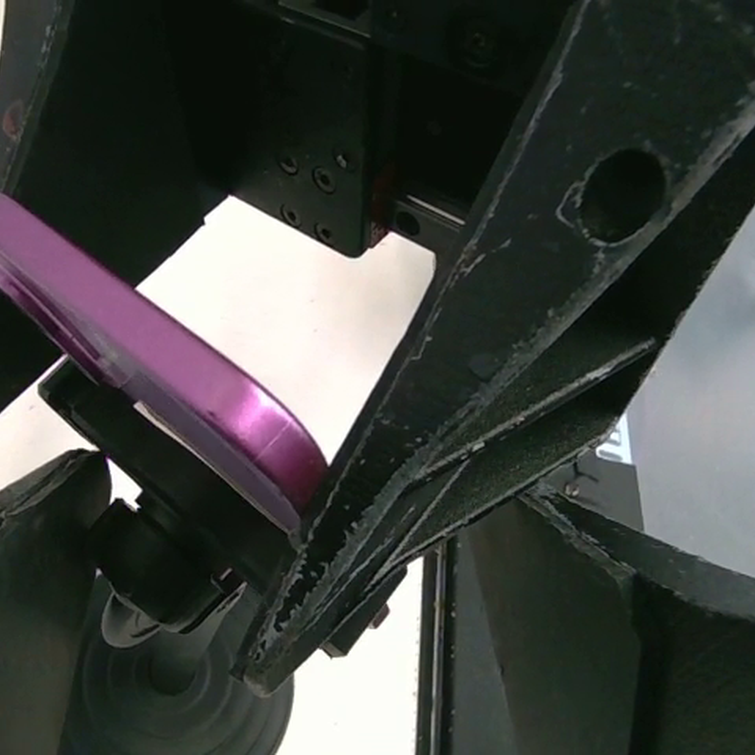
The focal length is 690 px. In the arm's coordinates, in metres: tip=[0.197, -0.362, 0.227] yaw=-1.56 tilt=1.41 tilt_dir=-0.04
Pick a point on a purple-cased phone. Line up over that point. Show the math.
Purple-cased phone: pixel (123, 338)
Spot straight below the gripper: (286, 470)
Gap right in the image ≈ -0.038 m
Gap up in the image ≈ -0.008 m (measured parallel to the ground, though from here the point appears above the landing spot)
Image right, in the arm's axes = (cos(yaw), sin(yaw)) = (cos(-1.56), sin(-1.56)) = (0.011, -1.000)
Image up, in the arm's axes = (-sin(yaw), cos(yaw)) = (1.000, 0.011)
Move = gap right × image right + gap up × image up = -0.038 × (0.011, -1.000) + (-0.008) × (1.000, 0.011) = (-0.008, 0.038) m
Target = tip + move = (0.197, -0.362) + (-0.008, 0.038) = (0.189, -0.324) m
Length of the move = √((-0.008)² + 0.038²) = 0.039 m
Already lined up (within 0.02 m)? 0.039 ≥ 0.02, so no
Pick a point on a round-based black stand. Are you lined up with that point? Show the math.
Round-based black stand: pixel (156, 703)
Spot straight below the gripper: (286, 470)
Gap right in the image ≈ -0.002 m
Gap up in the image ≈ -0.031 m
Image right, in the arm's axes = (cos(yaw), sin(yaw)) = (cos(-1.56), sin(-1.56)) = (0.011, -1.000)
Image up, in the arm's axes = (-sin(yaw), cos(yaw)) = (1.000, 0.011)
Move = gap right × image right + gap up × image up = -0.002 × (0.011, -1.000) + (-0.031) × (1.000, 0.011) = (-0.031, 0.002) m
Target = tip + move = (0.197, -0.362) + (-0.031, 0.002) = (0.166, -0.360) m
Length of the move = √((-0.031)² + 0.002²) = 0.031 m
Lined up (within 0.02 m)? 0.031 ≥ 0.02, so no
